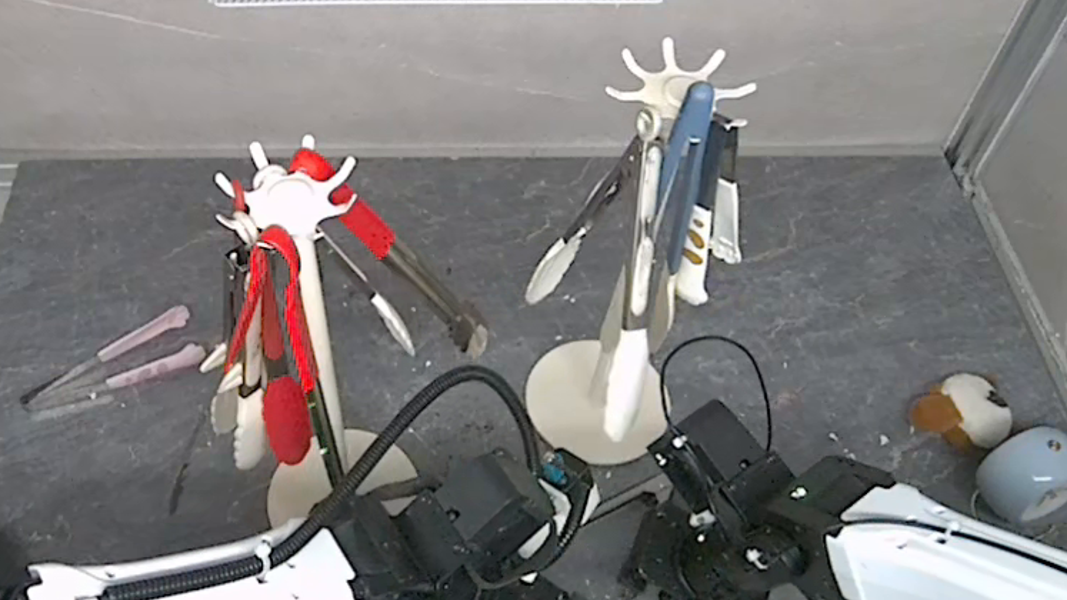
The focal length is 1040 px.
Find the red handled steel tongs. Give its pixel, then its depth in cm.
(459, 323), 85.3 cm
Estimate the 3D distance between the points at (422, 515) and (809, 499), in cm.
23.7
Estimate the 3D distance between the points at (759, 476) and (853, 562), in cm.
10.6
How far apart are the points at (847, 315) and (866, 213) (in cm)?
15.1
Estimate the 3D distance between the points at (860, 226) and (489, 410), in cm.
49.2
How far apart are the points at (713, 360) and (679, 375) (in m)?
0.041
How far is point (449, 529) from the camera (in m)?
0.637
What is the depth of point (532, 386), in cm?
102.8
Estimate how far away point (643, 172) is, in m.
0.707
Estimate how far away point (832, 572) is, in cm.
61.2
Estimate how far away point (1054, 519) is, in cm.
92.1
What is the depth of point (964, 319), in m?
1.089
